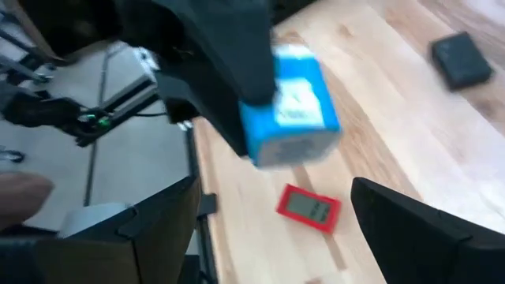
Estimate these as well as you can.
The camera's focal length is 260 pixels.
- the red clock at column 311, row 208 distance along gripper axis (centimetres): 13
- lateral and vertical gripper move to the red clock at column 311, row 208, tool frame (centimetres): 5 right, then 11 down
